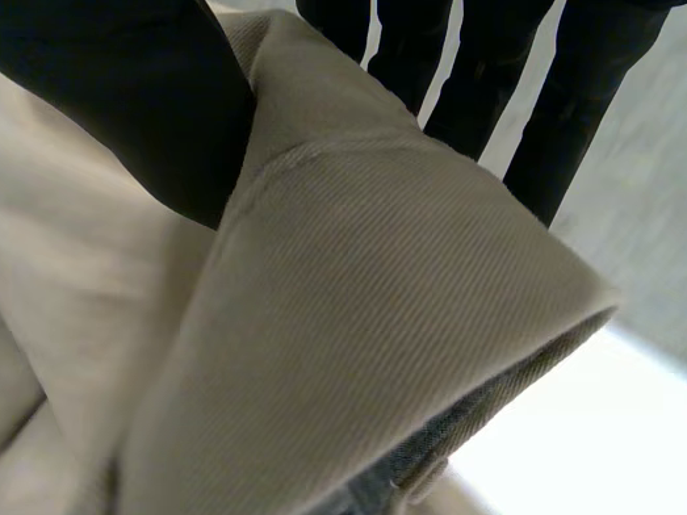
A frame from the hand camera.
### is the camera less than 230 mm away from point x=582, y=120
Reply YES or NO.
YES.

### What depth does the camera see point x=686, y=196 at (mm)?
544 mm.

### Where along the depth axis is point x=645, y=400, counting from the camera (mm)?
468 mm.

